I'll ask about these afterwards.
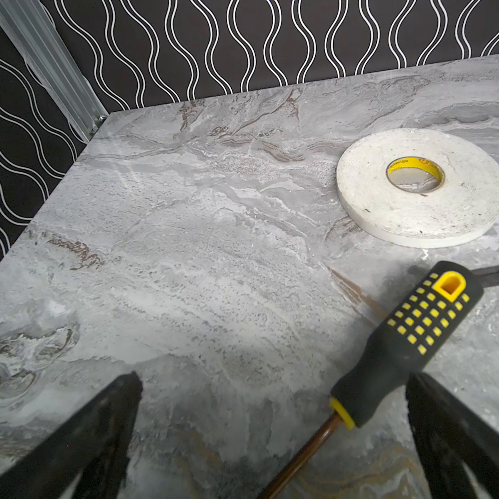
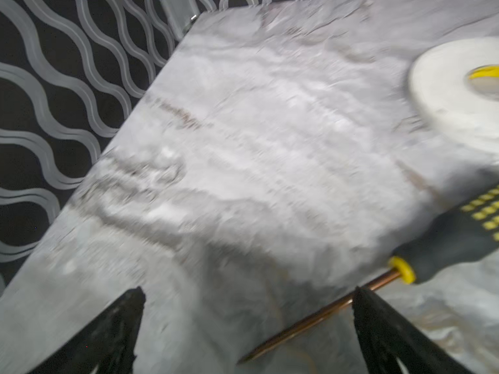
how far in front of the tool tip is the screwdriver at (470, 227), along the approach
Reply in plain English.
2.4 cm from the fingertips.
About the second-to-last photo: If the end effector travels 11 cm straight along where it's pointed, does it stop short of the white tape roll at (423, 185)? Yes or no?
yes
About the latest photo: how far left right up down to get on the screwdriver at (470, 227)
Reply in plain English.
Go 11.0 cm right and 1.9 cm up.
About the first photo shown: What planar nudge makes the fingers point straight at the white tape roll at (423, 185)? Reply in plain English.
11.7 cm right and 2.3 cm up in the gripper's frame.
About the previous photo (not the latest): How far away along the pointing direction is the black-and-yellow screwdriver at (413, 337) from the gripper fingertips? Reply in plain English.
I'd say 3.2 cm.
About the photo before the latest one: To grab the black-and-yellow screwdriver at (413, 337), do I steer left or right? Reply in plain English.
Right for the black-and-yellow screwdriver at (413, 337).
